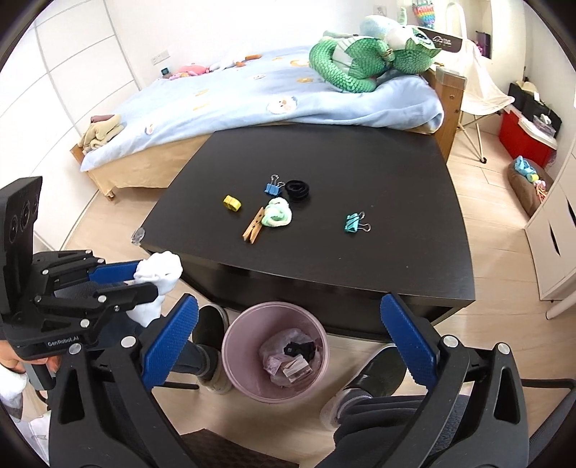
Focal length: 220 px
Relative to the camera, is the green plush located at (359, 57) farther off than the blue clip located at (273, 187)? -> yep
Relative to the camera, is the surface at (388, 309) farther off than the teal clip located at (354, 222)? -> nope
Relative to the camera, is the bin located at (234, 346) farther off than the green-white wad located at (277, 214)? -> yep
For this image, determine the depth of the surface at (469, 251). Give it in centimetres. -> The distance between the lens and the surface at (469, 251) is 23.4 cm.
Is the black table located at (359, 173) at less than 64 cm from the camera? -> yep
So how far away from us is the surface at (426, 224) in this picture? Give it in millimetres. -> In this image, the depth of the surface at (426, 224) is roughly 275 mm.
